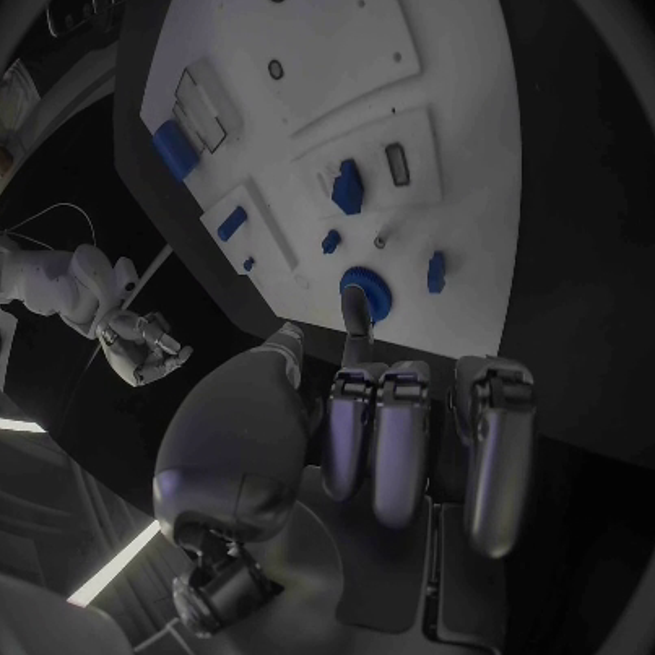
Q: What depth would a depth sensor at the camera report for the spot at pixel (x=307, y=236), in mm? Answer in a sentence.
A: Its depth is about 233 millimeters.
Q: Is it the case that the spot at pixel (x=236, y=151) is closer to the camera than the spot at pixel (x=202, y=218)?
A: Yes.
Q: What's the camera's distance to the spot at pixel (x=452, y=194), in mm? Tell me briefly.
A: About 127 millimeters from the camera.
Q: the depth at the spot at pixel (x=316, y=264), in mm? Tell me briefly.
A: 258 millimeters or so.
Q: What's the z-distance of the spot at pixel (x=268, y=267) from the camera, in mm? Answer in a sentence.
A: I'd say 291 millimeters.
Q: Estimate, in the real 3D scene, the distance from the spot at pixel (x=268, y=267) to the spot at pixel (x=150, y=148). Use mm. Answer in a sentence.
A: My estimate is 304 millimeters.
Q: Tell me the distance between the spot at pixel (x=202, y=218) and the spot at pixel (x=236, y=151). Use mm. Tell me briefly.
A: Approximately 138 millimeters.
Q: what depth is the spot at pixel (x=150, y=148) at
Use mm. Answer in a sentence.
A: That's 269 millimeters.
